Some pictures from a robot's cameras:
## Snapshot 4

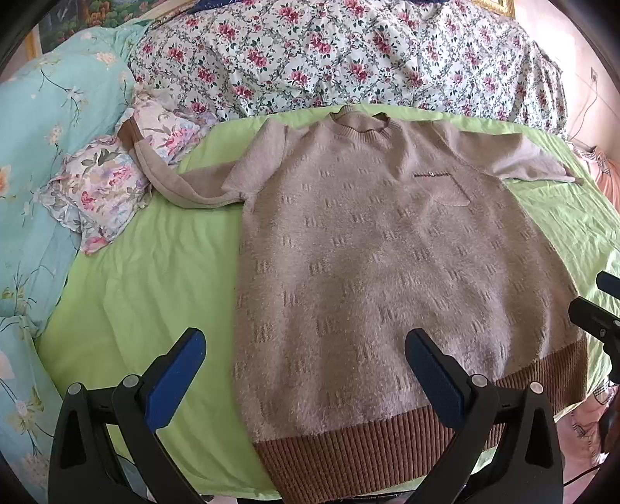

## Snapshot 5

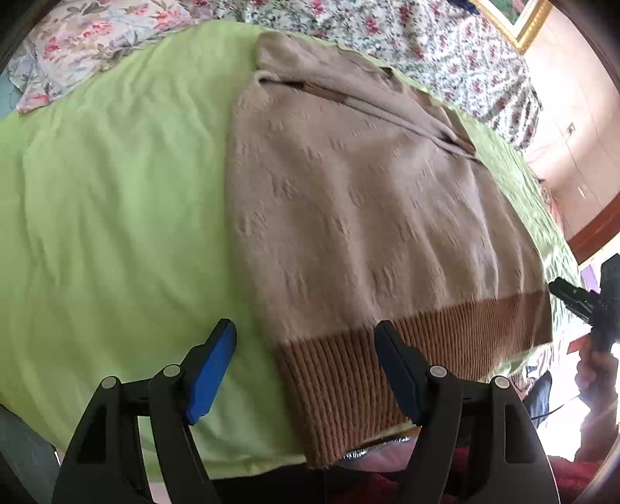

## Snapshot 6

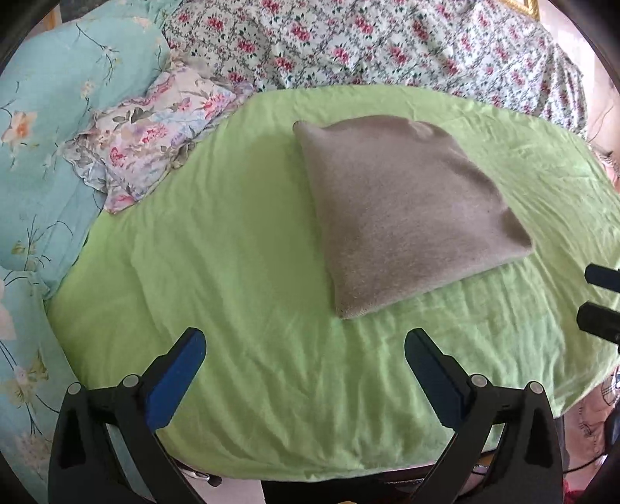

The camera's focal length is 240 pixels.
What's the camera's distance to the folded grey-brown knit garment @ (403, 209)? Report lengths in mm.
208 mm

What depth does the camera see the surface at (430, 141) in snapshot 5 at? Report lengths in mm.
320 mm

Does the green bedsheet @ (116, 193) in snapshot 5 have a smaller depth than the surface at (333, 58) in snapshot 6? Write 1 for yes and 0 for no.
1

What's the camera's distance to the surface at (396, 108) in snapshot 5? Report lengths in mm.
315 mm

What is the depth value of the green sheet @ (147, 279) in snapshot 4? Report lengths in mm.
307 mm

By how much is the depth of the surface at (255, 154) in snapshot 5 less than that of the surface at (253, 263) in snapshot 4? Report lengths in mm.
119 mm

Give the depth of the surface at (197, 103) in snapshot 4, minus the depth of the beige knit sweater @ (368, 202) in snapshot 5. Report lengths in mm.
318 mm

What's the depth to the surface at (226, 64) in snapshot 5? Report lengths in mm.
248 mm

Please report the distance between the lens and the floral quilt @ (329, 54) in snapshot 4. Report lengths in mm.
395 mm

